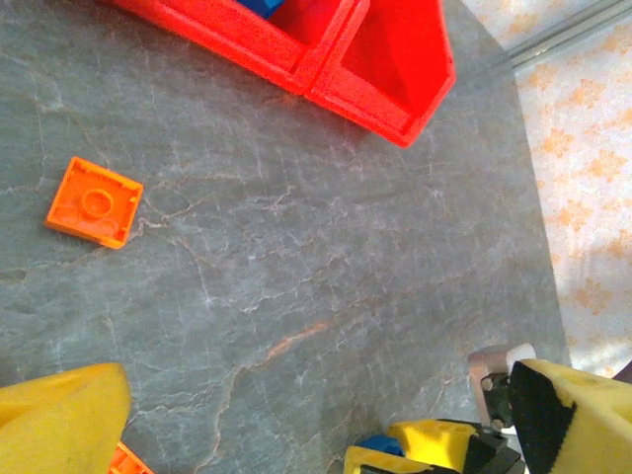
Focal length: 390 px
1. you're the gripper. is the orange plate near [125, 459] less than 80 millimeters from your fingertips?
no
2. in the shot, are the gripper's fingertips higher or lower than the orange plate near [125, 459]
higher
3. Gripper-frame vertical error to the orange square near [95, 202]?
10 millimeters up
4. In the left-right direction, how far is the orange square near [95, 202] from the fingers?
100 millimeters left
